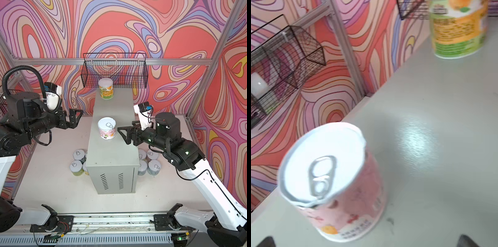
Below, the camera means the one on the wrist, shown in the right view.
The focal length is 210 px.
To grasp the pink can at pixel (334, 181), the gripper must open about 0.06 meters.
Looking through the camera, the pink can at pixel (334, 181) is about 0.14 meters away.
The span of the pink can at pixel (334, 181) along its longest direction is 0.10 meters.
